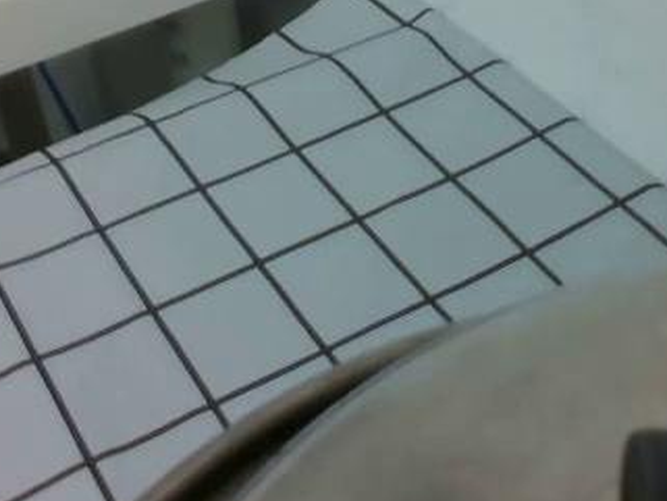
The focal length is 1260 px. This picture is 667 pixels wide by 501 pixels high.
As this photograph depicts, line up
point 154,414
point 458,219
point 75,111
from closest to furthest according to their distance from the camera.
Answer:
point 154,414, point 458,219, point 75,111

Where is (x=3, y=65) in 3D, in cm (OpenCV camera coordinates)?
(-13.9, -7.8, 53.8)

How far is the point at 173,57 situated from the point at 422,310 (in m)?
0.234

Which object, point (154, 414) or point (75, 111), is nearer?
point (154, 414)

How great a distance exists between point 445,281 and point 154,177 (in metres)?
0.129

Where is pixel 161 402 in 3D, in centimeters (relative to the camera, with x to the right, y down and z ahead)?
(-5.5, 4.9, 41.4)

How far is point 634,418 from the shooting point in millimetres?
162

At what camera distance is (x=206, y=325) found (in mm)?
437

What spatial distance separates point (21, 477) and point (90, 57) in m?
0.242

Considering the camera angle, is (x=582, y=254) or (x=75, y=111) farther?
(x=75, y=111)

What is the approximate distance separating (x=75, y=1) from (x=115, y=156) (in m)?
0.080

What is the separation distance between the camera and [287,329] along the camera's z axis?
43.2 cm

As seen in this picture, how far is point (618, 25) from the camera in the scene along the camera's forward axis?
1.497 feet

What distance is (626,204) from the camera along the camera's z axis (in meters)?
0.464

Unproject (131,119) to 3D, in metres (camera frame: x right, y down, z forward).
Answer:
(-0.084, -0.055, 0.530)

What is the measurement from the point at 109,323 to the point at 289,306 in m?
0.062

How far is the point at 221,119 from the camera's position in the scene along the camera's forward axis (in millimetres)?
523

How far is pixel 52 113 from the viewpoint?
58.5cm

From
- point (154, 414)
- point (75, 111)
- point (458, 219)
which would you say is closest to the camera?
point (154, 414)

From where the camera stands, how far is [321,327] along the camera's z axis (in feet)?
1.418

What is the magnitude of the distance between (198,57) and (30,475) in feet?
0.901

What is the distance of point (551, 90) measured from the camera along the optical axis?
20.18 inches

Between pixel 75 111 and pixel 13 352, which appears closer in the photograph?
pixel 13 352
